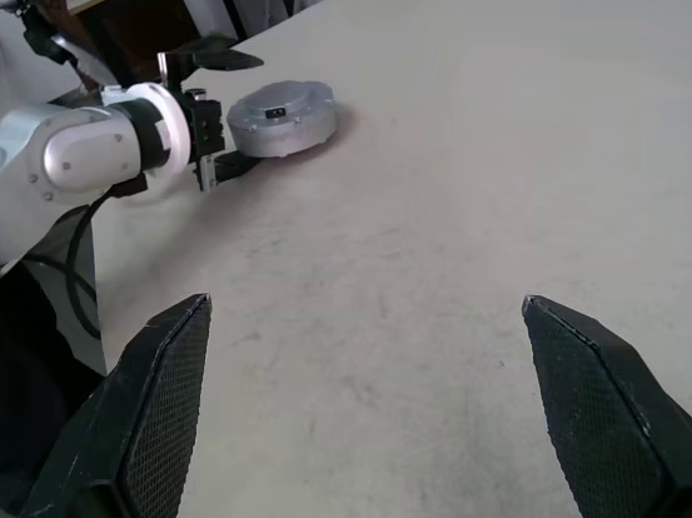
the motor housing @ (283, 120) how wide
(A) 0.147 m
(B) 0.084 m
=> B
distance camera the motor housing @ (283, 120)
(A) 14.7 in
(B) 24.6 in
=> A
